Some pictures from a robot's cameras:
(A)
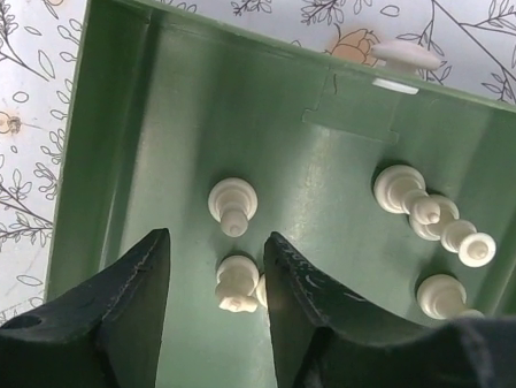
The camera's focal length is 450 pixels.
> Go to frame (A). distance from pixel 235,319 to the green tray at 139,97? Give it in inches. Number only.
4.1
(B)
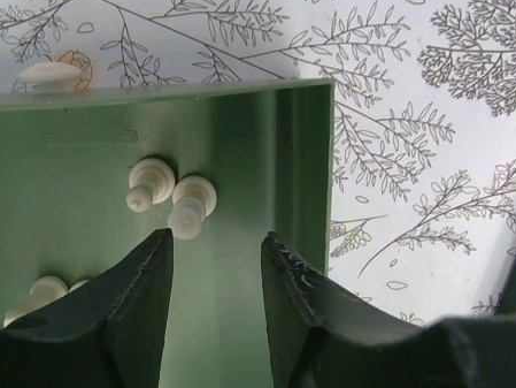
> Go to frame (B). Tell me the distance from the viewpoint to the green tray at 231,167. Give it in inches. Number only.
7.7
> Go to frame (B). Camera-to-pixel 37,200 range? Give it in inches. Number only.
7.7
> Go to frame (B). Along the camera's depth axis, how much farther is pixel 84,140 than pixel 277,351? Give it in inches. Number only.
3.1
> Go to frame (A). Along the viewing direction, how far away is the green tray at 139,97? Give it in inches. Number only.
6.8
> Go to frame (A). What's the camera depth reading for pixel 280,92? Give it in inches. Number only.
6.9
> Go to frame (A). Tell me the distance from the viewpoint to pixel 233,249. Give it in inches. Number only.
7.6
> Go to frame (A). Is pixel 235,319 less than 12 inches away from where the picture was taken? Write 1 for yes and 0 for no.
1
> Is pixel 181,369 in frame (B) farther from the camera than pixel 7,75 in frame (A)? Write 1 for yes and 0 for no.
1
